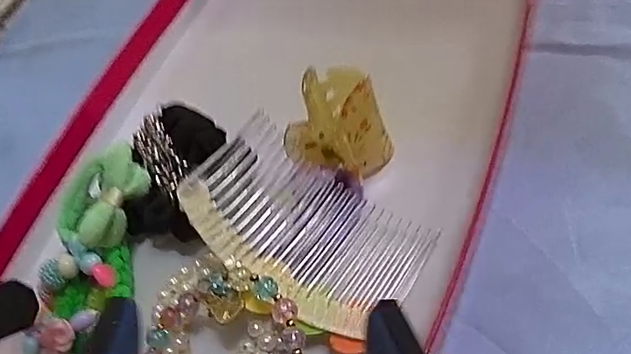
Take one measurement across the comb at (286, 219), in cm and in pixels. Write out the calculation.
Actual span ~ 8.1 cm
Endpoints: (203, 162), (402, 298)
Span in pixels = sqrt((402 - 203)**2 + (298 - 162)**2) = 241 px
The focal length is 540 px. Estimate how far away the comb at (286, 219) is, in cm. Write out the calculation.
Distance = focal length * actual span / span in pixels = 540 * 8.1 / 241 = 18.1 cm
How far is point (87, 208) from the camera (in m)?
0.236
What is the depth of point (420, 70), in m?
0.220
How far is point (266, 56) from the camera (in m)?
0.274
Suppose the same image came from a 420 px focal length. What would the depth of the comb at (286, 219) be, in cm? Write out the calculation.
Distance = focal length * actual span / span in pixels = 420 * 8.1 / 241 = 14.1 cm
